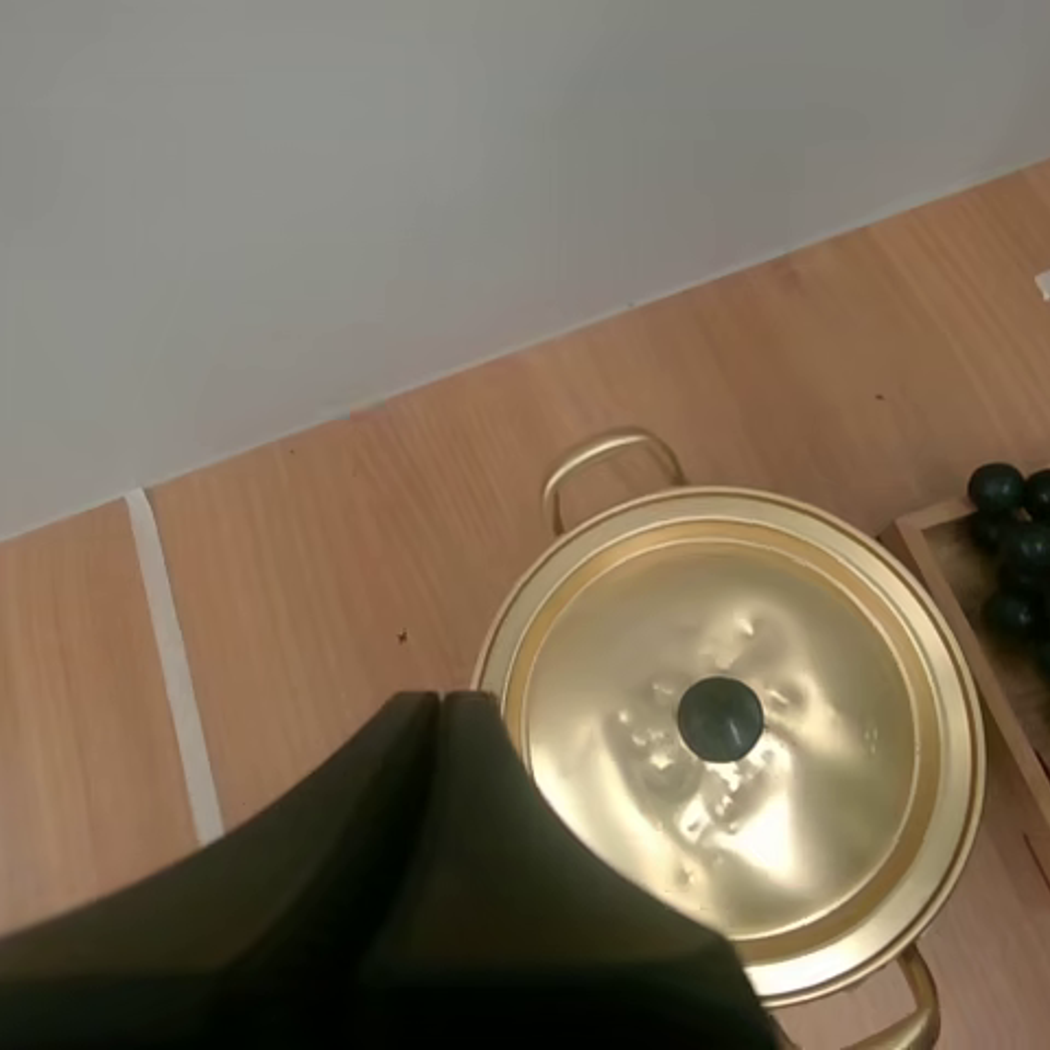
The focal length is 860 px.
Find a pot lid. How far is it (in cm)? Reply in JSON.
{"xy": [733, 716], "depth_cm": 26.5}
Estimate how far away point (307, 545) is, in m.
0.407
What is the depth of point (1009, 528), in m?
0.333
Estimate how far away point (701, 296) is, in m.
0.425
